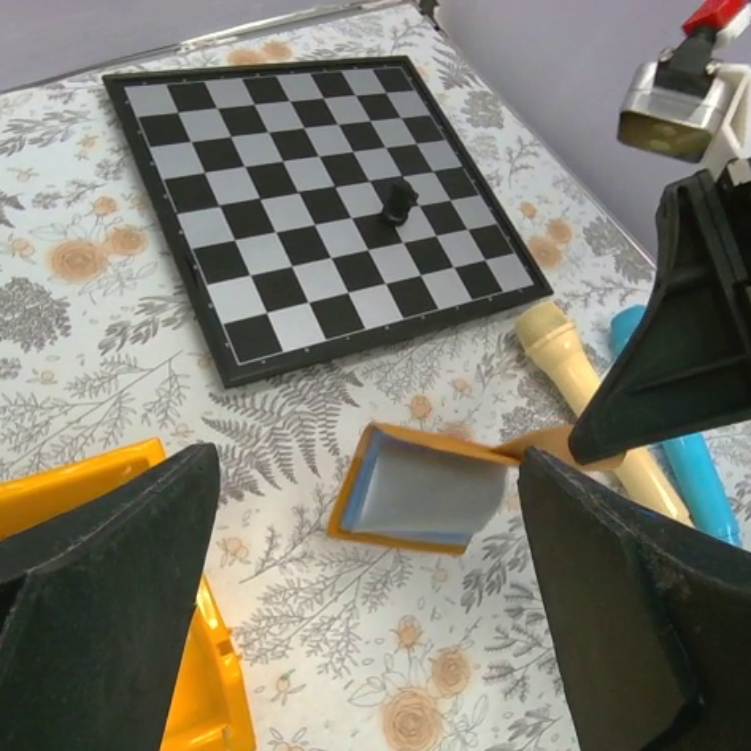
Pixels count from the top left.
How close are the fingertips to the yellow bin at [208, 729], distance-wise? ~0.263 m.
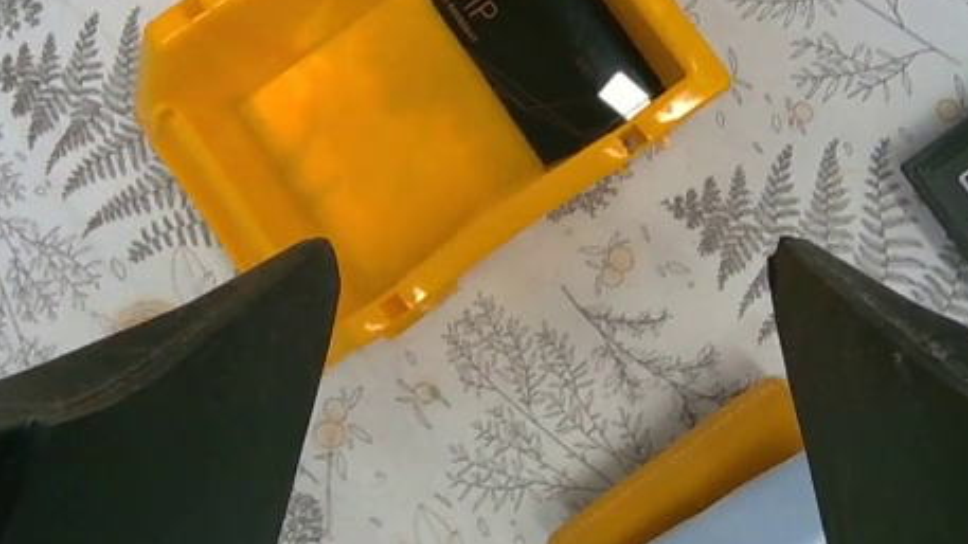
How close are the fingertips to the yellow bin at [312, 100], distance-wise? ~0.212 m.
